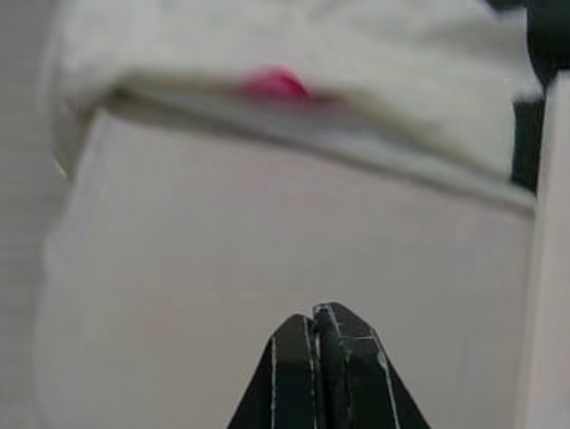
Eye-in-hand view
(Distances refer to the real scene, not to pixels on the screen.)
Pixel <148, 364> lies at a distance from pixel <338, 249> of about 4.3 in.
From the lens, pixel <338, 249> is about 11.8 in away.
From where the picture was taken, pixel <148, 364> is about 11.2 in away.
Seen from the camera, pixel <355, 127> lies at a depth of 12.7 in.
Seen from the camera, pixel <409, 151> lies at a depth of 12.4 in.
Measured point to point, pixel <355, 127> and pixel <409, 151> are 1.2 in apart.
